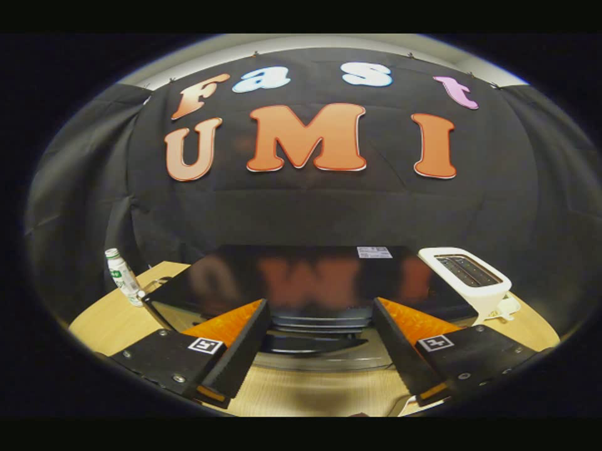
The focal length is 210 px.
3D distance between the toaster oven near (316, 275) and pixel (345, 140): 465 mm
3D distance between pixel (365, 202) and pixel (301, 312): 479 mm
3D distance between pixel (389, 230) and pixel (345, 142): 325 mm
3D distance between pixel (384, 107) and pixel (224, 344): 685 mm
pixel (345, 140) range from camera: 527 mm
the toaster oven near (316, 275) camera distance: 231 mm
